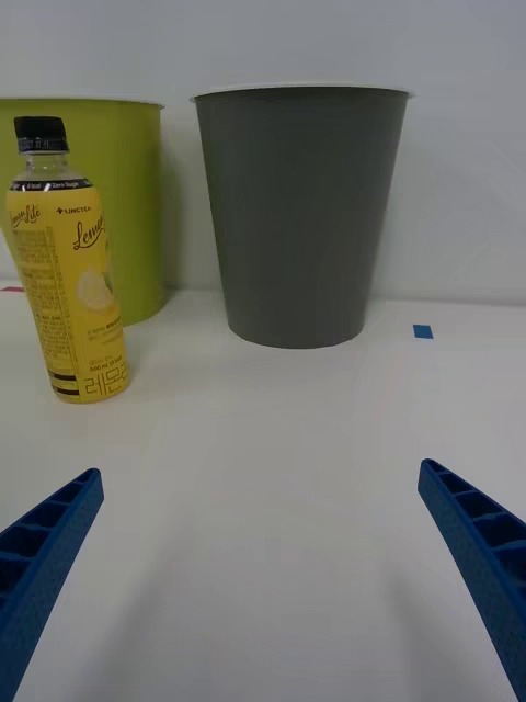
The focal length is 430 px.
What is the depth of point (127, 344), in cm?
45.1
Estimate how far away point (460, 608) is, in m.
0.193
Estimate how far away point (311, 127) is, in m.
0.337
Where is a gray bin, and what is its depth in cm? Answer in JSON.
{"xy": [298, 203], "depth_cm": 37.0}
